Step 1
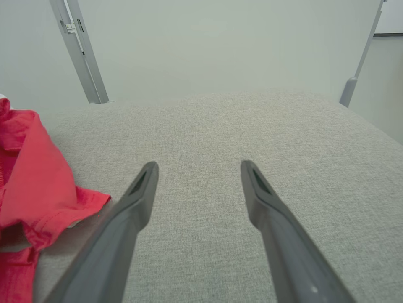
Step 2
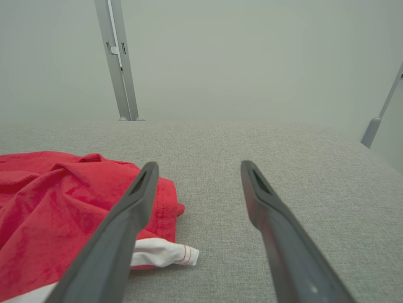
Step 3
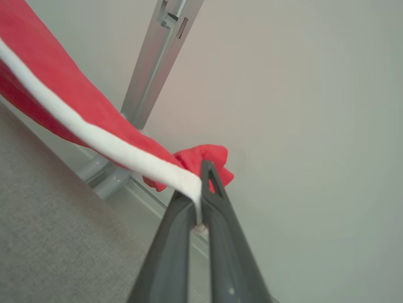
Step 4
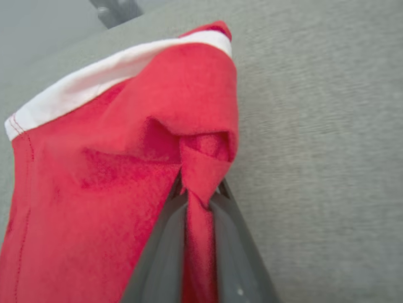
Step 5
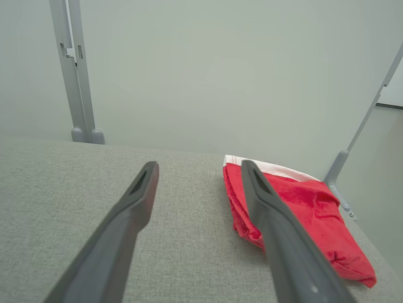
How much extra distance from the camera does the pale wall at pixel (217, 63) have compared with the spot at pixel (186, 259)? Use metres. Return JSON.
{"value_m": 0.415}

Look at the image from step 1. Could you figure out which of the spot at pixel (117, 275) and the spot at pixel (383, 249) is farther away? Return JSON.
{"value": "spot at pixel (383, 249)"}

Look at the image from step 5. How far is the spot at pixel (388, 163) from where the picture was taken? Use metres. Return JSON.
{"value_m": 1.485}

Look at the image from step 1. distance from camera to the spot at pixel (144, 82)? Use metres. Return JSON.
{"value_m": 0.728}

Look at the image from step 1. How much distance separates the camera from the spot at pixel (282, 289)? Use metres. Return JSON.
{"value_m": 0.062}

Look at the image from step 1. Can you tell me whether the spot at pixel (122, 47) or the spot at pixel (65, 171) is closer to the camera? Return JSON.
{"value": "spot at pixel (65, 171)"}

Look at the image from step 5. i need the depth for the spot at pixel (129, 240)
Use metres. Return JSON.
{"value_m": 0.071}

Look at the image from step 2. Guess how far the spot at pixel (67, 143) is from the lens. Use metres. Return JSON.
{"value_m": 0.359}

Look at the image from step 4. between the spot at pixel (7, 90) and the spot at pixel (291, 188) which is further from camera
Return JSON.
{"value": "spot at pixel (7, 90)"}

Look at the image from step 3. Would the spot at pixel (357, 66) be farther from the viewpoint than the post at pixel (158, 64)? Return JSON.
{"value": false}

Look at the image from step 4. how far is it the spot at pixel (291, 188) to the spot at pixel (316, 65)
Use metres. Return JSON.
{"value_m": 0.079}

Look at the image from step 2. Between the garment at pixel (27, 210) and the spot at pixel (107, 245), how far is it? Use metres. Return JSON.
{"value_m": 0.190}

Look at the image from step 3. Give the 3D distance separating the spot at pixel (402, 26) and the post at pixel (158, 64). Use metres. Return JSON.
{"value_m": 0.374}

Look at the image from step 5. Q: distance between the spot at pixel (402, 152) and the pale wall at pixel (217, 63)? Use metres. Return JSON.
{"value_m": 1.884}

